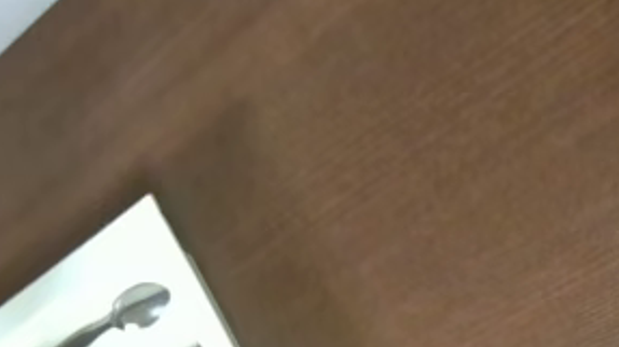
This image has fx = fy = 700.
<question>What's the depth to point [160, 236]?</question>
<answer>16.5 in</answer>
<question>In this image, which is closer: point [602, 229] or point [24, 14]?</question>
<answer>point [602, 229]</answer>
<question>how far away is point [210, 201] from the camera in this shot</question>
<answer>18.4 in</answer>
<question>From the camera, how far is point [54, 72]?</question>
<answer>20.9 in</answer>
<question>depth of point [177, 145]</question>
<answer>18.9 in</answer>
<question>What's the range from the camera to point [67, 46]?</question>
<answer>20.8 in</answer>
